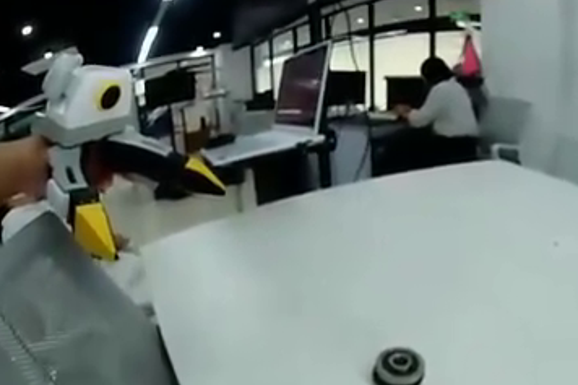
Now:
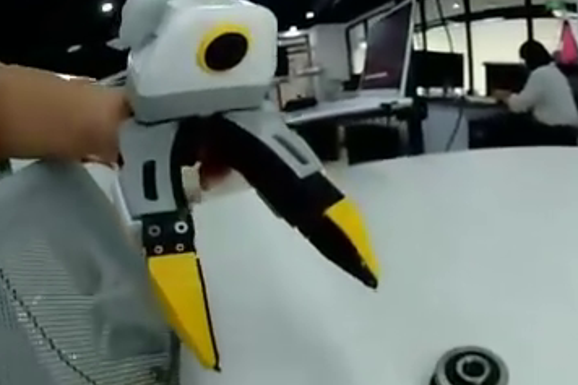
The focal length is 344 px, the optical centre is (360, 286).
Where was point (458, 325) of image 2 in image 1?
[384, 333]
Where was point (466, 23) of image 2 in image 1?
[370, 38]
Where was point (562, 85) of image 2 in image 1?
[462, 97]
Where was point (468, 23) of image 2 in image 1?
[371, 38]
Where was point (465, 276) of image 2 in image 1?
[383, 296]
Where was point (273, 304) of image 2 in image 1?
[243, 333]
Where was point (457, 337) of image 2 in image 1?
[383, 340]
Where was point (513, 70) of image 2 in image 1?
[413, 82]
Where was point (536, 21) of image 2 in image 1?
[439, 36]
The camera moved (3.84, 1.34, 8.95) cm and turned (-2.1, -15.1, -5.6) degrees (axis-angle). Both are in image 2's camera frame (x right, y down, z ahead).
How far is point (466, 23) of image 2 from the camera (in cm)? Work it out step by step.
Same point in image 1: (370, 38)
Lens distortion: too large to triangulate
Depth ≈ 301.6 cm
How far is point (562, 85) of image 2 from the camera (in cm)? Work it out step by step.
Same point in image 1: (462, 97)
Lens distortion: too large to triangulate
Depth ≈ 150.8 cm
